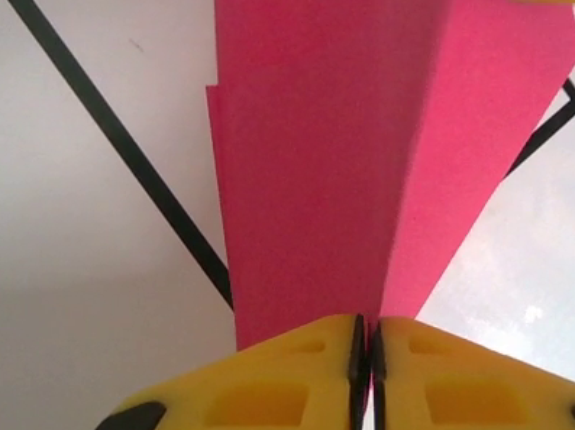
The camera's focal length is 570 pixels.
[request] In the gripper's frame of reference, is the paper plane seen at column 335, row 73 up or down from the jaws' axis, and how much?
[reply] 2.7 centimeters up
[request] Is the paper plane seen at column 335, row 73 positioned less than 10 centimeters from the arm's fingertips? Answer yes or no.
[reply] yes
